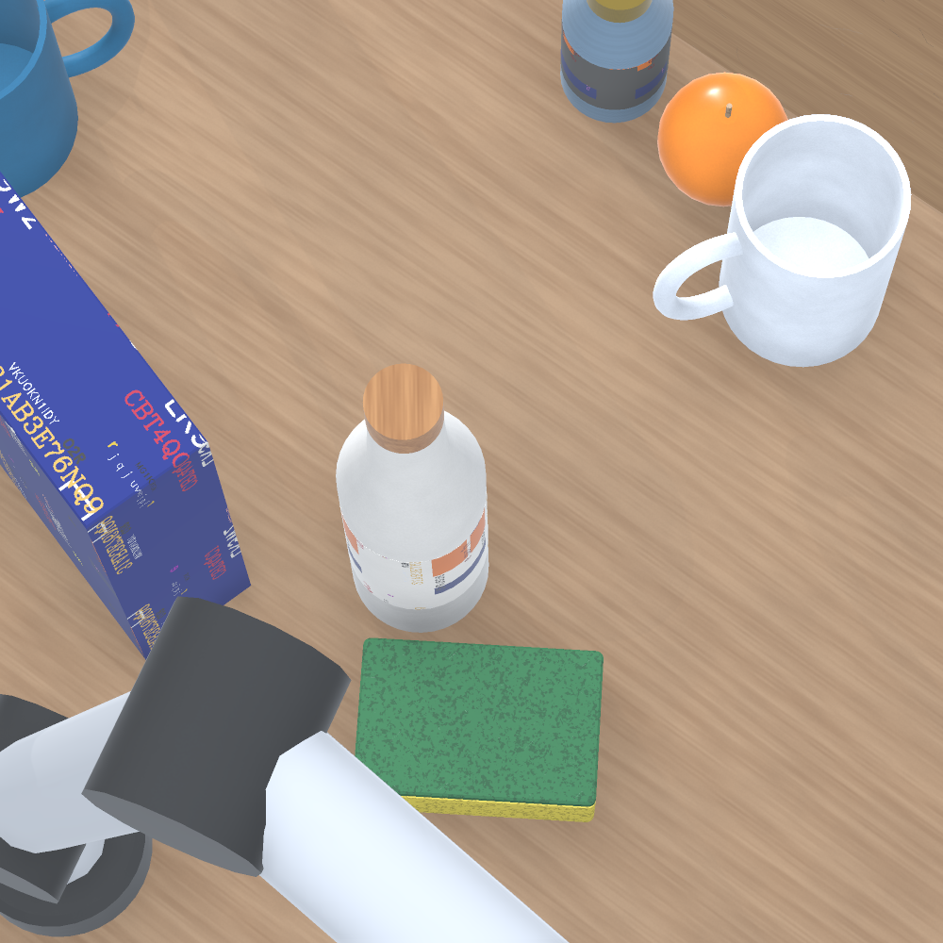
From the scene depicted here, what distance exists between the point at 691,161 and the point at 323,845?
22.37 inches

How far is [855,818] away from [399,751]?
0.656ft

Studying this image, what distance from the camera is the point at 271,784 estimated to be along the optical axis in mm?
947

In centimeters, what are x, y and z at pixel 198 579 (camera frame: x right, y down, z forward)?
(-11.5, 4.5, 137.2)

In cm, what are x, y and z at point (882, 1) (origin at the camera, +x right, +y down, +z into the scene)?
(26.6, -30.5, 211.3)

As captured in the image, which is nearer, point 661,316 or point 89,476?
point 89,476

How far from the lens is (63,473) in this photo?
122.9 cm

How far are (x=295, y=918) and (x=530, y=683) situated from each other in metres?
0.143

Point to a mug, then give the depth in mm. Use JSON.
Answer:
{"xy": [809, 222], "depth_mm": 1475}

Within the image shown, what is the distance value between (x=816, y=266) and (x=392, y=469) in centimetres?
30.4

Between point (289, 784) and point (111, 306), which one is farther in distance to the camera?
point (111, 306)

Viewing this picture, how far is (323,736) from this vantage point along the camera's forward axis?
0.963m

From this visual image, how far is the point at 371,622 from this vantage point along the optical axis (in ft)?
4.681

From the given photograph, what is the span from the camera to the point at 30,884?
126.8 centimetres

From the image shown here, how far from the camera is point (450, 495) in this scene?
1.277 metres

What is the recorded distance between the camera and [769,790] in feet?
4.601

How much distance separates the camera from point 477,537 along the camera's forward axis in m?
1.336

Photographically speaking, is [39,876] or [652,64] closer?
[39,876]
